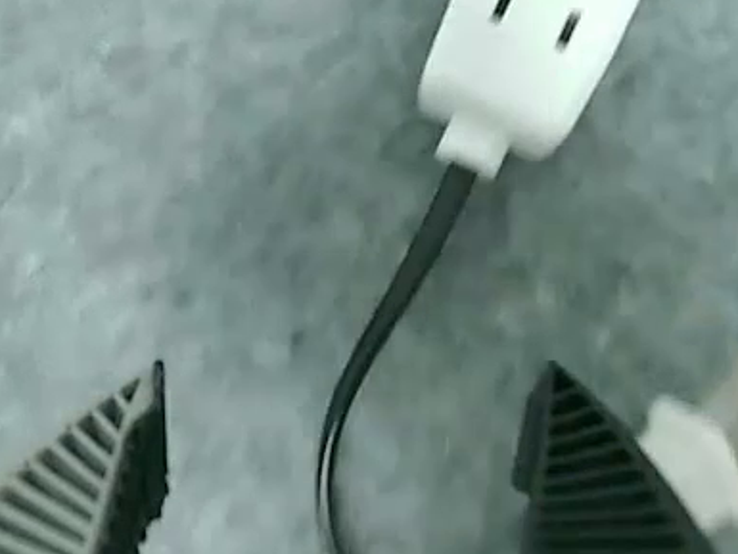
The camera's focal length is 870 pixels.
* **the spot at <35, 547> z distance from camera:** 3.3 inches
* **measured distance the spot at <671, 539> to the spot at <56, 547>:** 2.4 inches
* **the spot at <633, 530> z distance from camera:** 3.6 inches
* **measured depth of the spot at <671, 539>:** 3.6 inches
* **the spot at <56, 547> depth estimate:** 3.3 inches
